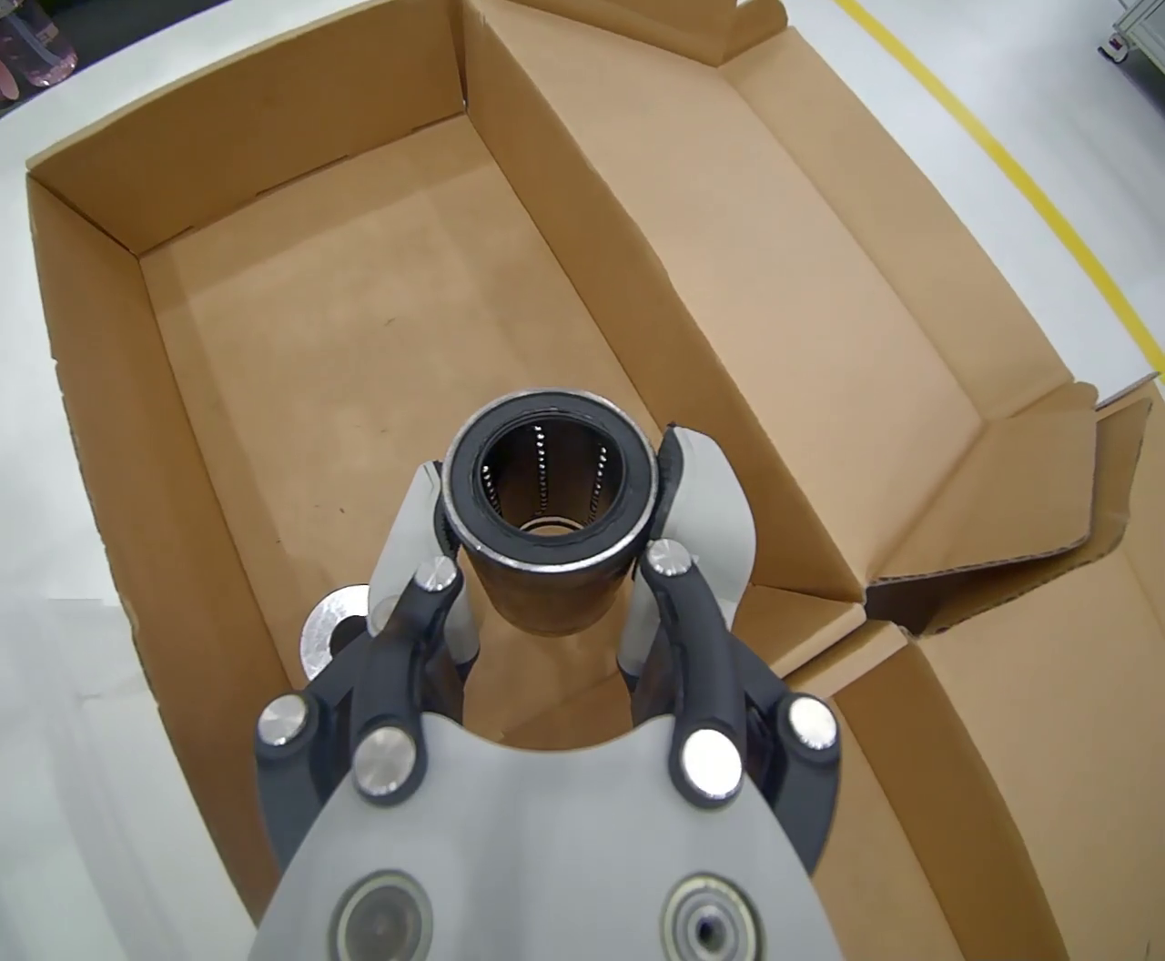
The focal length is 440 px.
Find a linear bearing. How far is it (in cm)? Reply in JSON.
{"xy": [548, 565], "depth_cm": 9.5}
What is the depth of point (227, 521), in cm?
19.8
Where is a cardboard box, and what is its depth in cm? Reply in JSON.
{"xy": [366, 318], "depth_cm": 22.1}
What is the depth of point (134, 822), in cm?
17.3
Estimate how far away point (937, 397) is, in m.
0.231
